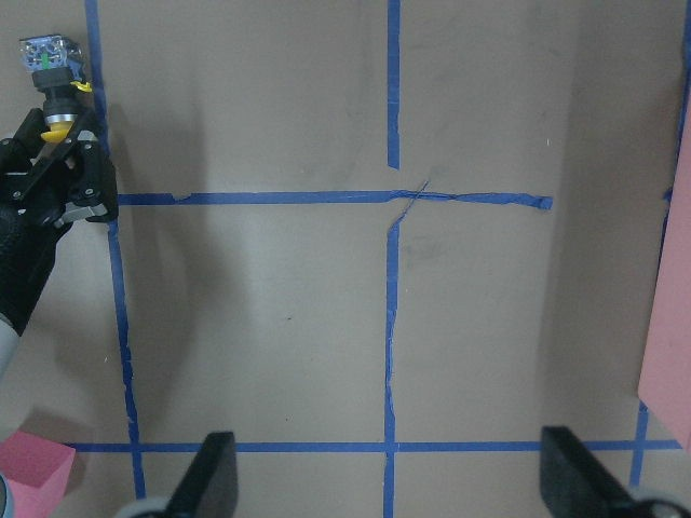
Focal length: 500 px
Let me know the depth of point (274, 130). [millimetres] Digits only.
413

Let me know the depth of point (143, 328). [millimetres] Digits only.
450

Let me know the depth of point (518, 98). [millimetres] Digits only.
405

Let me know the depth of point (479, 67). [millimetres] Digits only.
401

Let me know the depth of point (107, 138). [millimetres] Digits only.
416

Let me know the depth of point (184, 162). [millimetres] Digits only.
419

